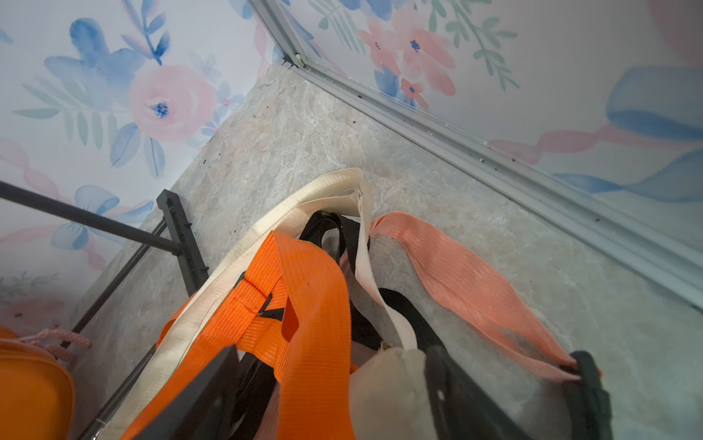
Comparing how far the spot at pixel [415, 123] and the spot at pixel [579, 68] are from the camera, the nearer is the spot at pixel [579, 68].
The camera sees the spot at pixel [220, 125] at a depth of five hundred twenty-seven millimetres.
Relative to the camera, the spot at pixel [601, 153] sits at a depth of one hundred eighty millimetres.
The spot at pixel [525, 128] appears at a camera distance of two hundred fifteen millimetres.
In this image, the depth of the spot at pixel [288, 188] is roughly three hundred sixty-eight millimetres.
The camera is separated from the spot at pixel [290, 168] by three hundred eighty-one millimetres.
